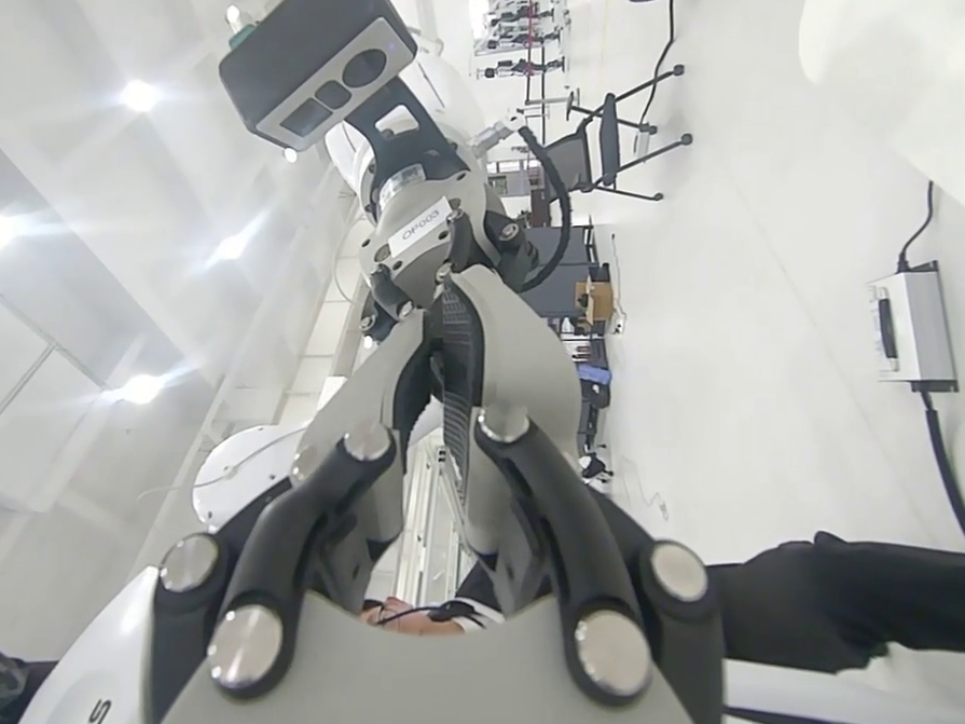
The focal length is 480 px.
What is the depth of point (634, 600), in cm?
6.2
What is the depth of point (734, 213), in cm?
203.3
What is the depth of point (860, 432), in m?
1.30
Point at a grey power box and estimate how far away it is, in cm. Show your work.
Pixel: (907, 302)
Edge pixels: (901, 271), (919, 388)
Apparent size = √((919 − 901)² + (388 − 271)²) = 118 px
Real size ≈ 25.3 cm
Depth = focal length × real size / apparent size = 480 × 25.3 / 118 = 102.9 cm
